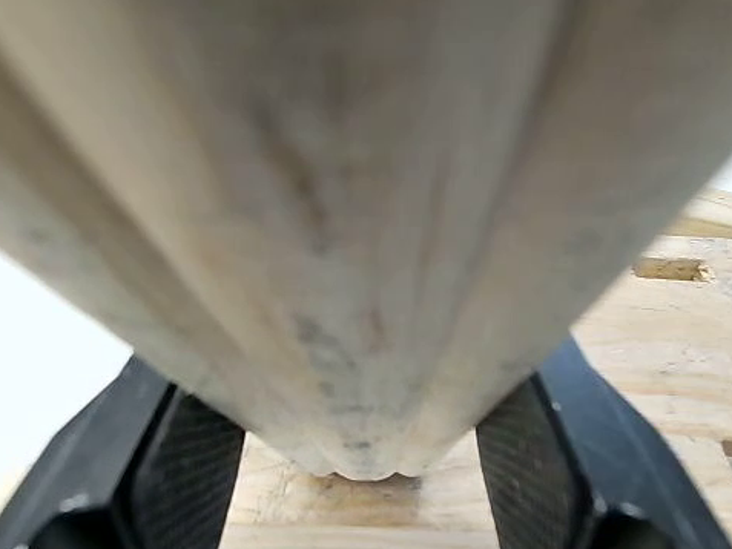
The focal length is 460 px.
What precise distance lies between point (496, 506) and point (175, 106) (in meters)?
0.072

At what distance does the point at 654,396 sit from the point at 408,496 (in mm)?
74

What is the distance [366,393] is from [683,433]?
10.5cm

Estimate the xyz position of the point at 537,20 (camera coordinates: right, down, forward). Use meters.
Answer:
(0.010, -0.015, 0.027)

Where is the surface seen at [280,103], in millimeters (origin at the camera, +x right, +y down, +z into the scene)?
(-6, -11, 30)

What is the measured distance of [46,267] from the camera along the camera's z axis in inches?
1.65

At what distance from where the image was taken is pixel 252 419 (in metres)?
0.072

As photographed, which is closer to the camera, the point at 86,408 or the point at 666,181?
the point at 666,181

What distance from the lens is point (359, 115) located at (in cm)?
3.1

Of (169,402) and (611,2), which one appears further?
(169,402)

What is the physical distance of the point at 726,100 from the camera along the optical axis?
0.032 m

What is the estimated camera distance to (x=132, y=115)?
3.1 centimetres

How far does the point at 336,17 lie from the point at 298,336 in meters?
0.034

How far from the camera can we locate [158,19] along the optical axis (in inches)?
1.05

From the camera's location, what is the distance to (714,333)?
138 millimetres

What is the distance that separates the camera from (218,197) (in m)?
0.036

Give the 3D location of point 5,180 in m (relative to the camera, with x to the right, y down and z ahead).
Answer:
(-0.027, -0.007, 0.035)

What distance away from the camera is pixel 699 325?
0.140 m

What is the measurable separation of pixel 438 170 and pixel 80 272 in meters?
0.033

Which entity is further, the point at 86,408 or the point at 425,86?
the point at 86,408

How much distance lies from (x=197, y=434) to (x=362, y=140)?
52mm
